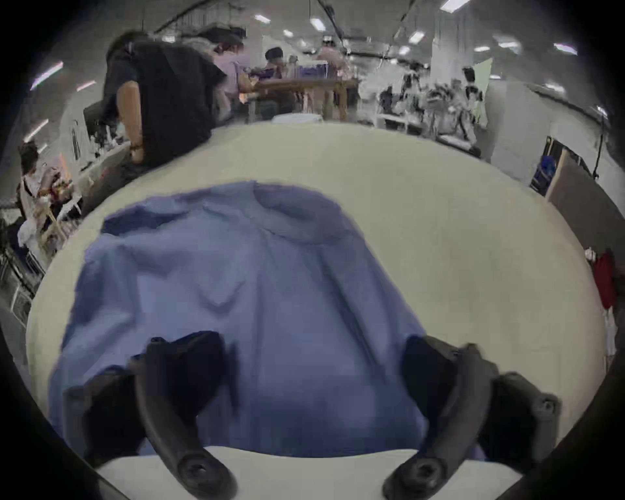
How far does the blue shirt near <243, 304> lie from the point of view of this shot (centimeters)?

around 11.1cm

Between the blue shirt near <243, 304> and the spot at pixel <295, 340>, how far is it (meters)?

around 0.040m

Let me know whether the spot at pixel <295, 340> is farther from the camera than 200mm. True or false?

false

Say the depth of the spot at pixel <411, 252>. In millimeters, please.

around 155mm

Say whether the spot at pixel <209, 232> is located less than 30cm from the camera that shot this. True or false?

true

